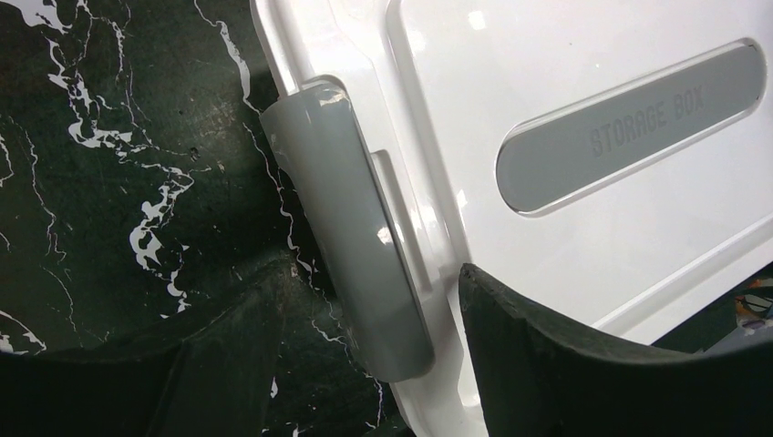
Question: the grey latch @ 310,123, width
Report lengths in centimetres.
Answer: 2.5 cm

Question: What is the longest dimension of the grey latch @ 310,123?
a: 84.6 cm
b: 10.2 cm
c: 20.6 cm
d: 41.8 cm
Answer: b

